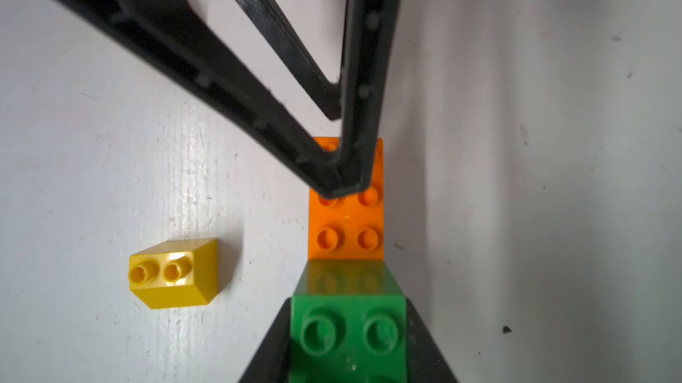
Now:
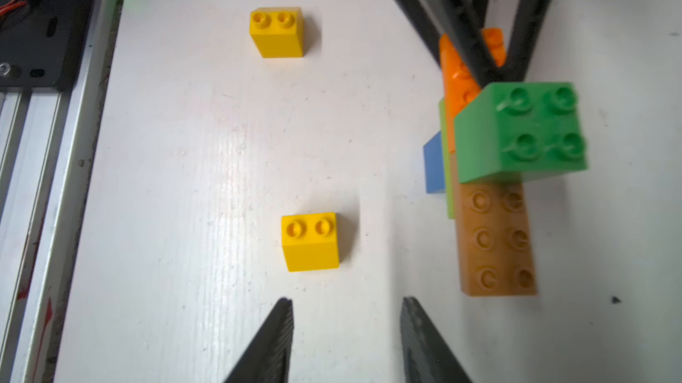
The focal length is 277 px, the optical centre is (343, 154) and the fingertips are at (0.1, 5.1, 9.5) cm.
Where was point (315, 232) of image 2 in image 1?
[164, 277]
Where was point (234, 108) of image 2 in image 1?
[97, 112]
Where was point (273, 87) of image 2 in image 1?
[145, 87]
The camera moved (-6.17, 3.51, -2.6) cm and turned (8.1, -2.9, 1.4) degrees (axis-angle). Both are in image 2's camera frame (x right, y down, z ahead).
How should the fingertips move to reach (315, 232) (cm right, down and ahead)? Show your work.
Same point in image 1: (164, 277)
Lens distortion: small
Without the rotation = (164, 277) rotated by (-8.1, 2.9, -1.4) degrees = (174, 327)
Parallax in x = 174 - 315 = -141 px
Pixels from centre = 174 - 343 = -169 px
Depth = (focal length × move right - pixels from centre × move ahead) / parallax = (277 × (-6.17) - (-169) × (-2.6)) / (-141) = (-1709.09 - 439.4) / (-141) = -2148.49 / (-141) = 15.2 cm
Right of the camera ≈ -1.6 cm
Down from the camera ≈ 4.0 cm
From the fingertips = (right, down, depth) - fingertips = (-1.6, 4.0, 15.2) - (0.1, 5.1, 9.5) = (-1.7, -1.1, 5.7) cm
Between the fingers? no
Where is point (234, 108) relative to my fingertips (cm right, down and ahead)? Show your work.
Same point in image 1: (97, 112)
Lens distortion: small
Without the rotation = (97, 112) rotated by (-8.1, 2.9, -1.4) degrees = (123, 158)
Parallax in x = 123 - 234 = -111 px
Pixels from centre = 123 - 343 = -220 px
Depth = (focal length × move right - pixels from centre × move ahead) / parallax = (277 × (-6.17) - (-220) × (-2.6)) / (-111) = (-1709.09 - 572) / (-111) = -2281.09 / (-111) = 20.6 cm
Right of the camera ≈ -8.1 cm
Down from the camera ≈ -3.1 cm
From the fingertips = (right, down, depth) - fingertips = (-8.1, -3.1, 20.6) - (0.1, 5.1, 9.5) = (-8.2, -8.2, 11.1) cm
Between the fingers? no
